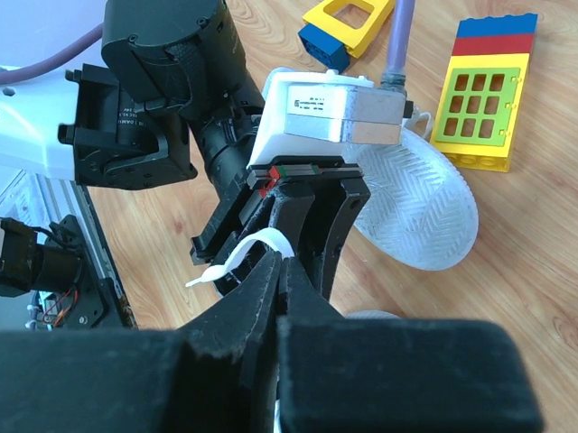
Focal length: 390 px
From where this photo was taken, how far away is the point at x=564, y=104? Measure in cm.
about 32.2 cm
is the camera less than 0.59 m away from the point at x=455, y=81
yes
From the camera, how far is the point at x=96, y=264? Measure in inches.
about 22.1 in
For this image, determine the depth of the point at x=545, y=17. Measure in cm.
about 35.1 cm
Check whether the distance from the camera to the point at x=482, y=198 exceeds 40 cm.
no
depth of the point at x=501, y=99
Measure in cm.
about 31.5 cm
